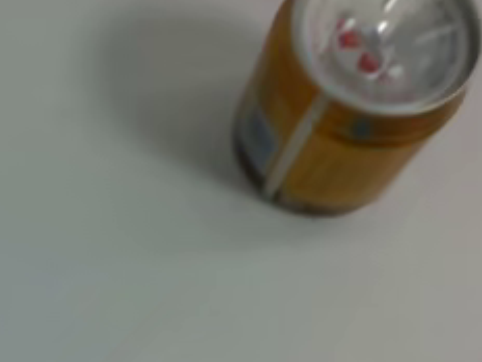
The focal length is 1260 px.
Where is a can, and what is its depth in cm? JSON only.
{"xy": [370, 53], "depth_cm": 39.1}
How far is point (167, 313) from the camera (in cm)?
45.9
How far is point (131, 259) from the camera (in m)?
0.466
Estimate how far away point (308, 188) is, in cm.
44.3
